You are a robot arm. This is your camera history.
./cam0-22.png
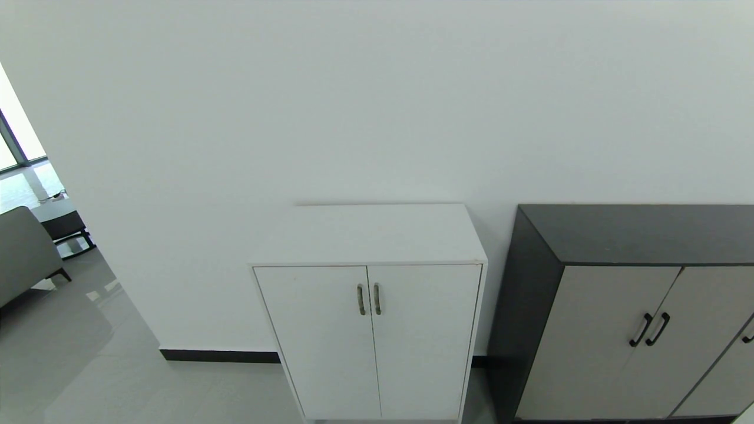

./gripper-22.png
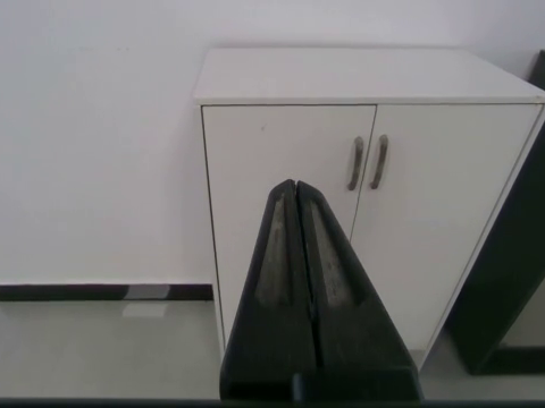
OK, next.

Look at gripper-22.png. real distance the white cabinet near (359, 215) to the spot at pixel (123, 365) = 30.0 inches
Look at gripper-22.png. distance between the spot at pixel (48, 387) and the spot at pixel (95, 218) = 17.7 inches
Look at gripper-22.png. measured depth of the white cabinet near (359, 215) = 26.6 inches
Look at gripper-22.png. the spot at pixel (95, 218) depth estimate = 37.8 inches
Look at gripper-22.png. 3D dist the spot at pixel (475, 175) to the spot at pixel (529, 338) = 22.1 inches
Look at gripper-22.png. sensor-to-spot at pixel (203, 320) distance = 43.4 inches
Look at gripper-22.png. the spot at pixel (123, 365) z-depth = 38.7 inches
